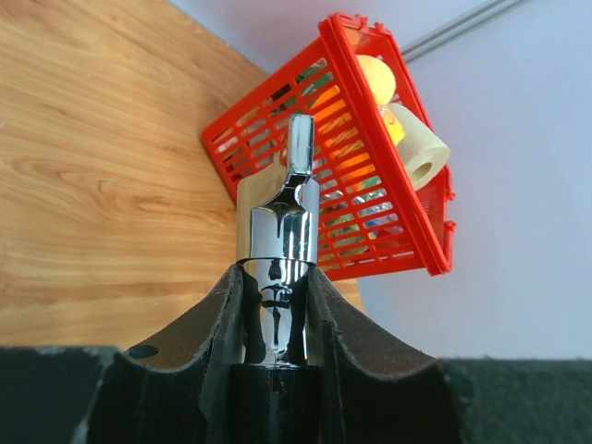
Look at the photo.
[request] Under 300 mm from the camera, the small flat handle at (301, 143)? Return JSON.
[reply] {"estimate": true}
[request] Of the chrome faucet at (278, 222) and point (325, 197), which sits deeper in the scene? Return JSON.
[reply] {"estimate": "point (325, 197)"}
[request] Tell me the distance from the viewpoint to point (531, 301). Report lengths in mm. Return JSON.
[reply] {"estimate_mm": 755}
[request] Along the viewing direction, how far away is point (371, 371) in mm? Return JSON.
[reply] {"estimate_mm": 58}
[request] What's the distance between the small flat handle at (301, 143) and the chrome faucet at (278, 222) in mm? Return JSON.
[reply] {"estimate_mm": 25}
[request] Tell me the distance between point (371, 371) and point (531, 301). Report lengths in mm. Return JSON.
[reply] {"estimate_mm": 827}
[request] From the camera's point of view, is point (272, 138) more than 640 mm away? Return JSON.
[reply] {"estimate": false}
[request] Report the depth value at point (0, 237). Report lengths in mm. Return JSON.
[reply] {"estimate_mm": 290}
